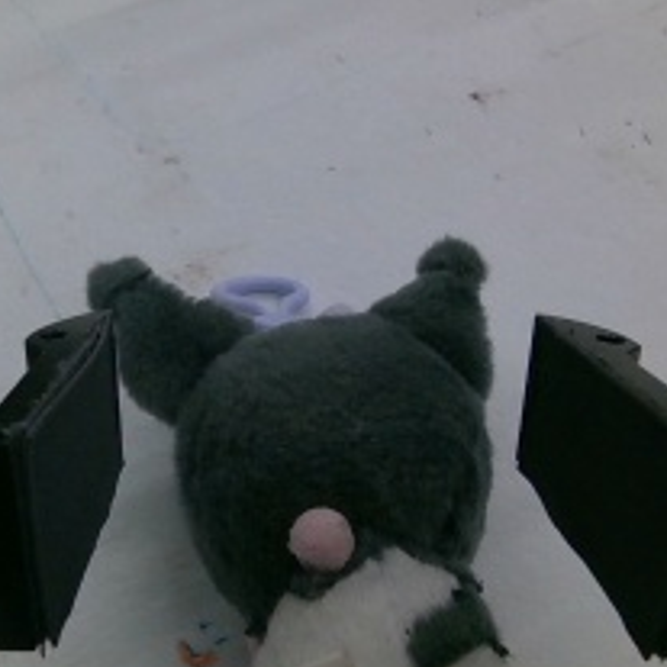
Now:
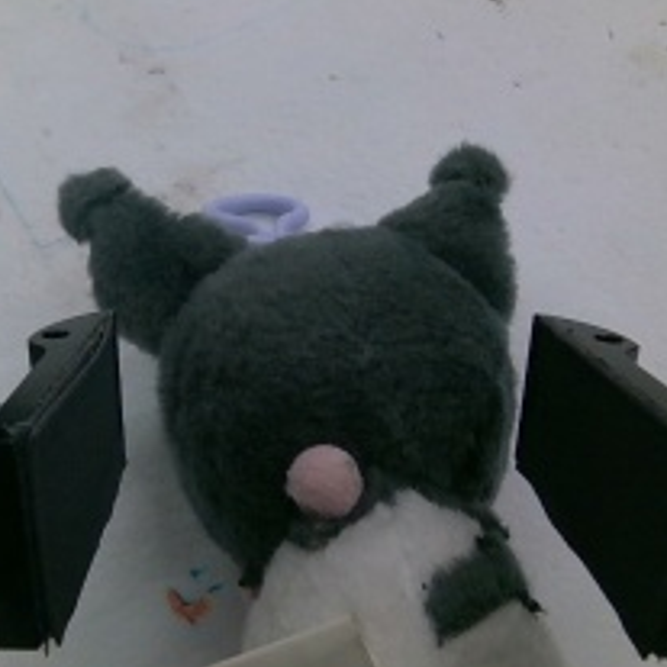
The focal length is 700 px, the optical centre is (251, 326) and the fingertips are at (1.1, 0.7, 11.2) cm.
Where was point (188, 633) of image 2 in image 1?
out of view
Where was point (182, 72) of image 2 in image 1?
[193, 162]
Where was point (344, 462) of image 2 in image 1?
[339, 522]
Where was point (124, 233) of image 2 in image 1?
[145, 316]
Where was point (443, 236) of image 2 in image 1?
[427, 321]
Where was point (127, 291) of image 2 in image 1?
[149, 368]
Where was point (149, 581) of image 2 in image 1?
[161, 634]
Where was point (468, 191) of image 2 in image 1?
[450, 280]
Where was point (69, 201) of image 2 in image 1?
[97, 287]
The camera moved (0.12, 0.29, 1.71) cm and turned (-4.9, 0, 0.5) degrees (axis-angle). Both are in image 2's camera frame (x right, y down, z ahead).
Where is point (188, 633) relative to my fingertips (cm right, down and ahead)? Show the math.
In image 1: out of view, so can't triangulate
Depth ≈ 13.2 cm
Right of the camera = (x - centre x) × depth / focal length = (188 - 251) × 13.2 / 700 = -1.2 cm
Down from the camera = (y - centre y) × depth / focal length = (633 - 326) × 13.2 / 700 = 5.8 cm
From the fingertips = (right, down, depth) - fingertips = (-1.2, 5.8, 13.2) - (1.1, 0.7, 11.2) = (-2.3, 5.1, 2.0) cm
Between the fingers? no
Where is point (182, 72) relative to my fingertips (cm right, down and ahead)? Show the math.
In image 1: (193, 162)
Lens distortion: small
Without the rotation = (193, 162) rotated by (4.9, 0, -0.5) degrees = (190, 98)
Shift in y = 98 - 72 = 26 px
Pixels from centre = 98 - 326 = -228 px
Depth = (focal length × move down - pixels from centre × move ahead) / shift = (700 × 0.29 - (-228) × 1.71) / 26 = (203 - (-389.88)) / 26 = 592.88 / 26 = 22.8 cm
Right of the camera = (x - centre x) × depth / focal length = (182 - 251) × 22.8 / 700 = -2.2 cm
Down from the camera = (y - centre y) × depth / focal length = (72 - 326) × 22.8 / 700 = -8.3 cm
From the fingertips = (right, down, depth) - fingertips = (-2.2, -8.3, 22.8) - (1.1, 0.7, 11.2) = (-3.3, -9.0, 11.6) cm
Between the fingers? no
